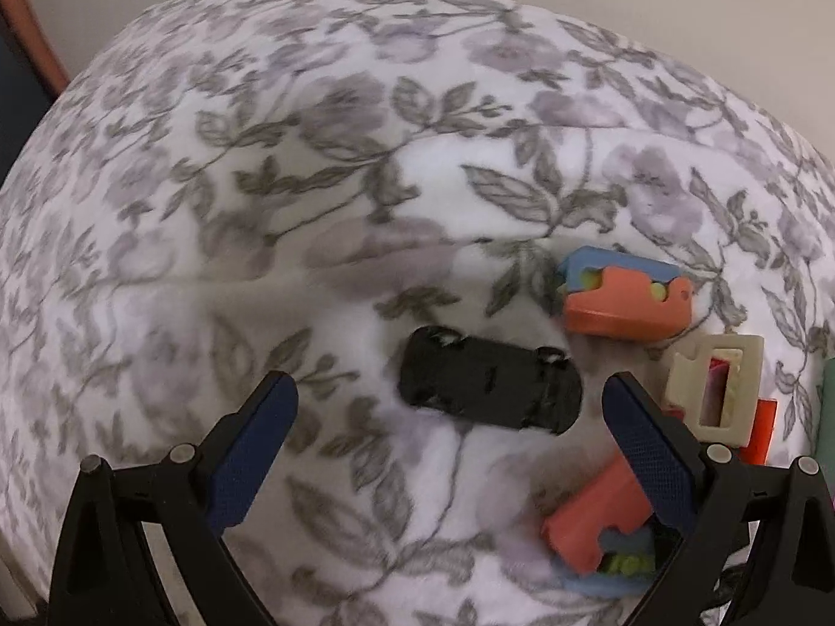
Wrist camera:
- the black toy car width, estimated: 34 mm
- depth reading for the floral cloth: 190 mm
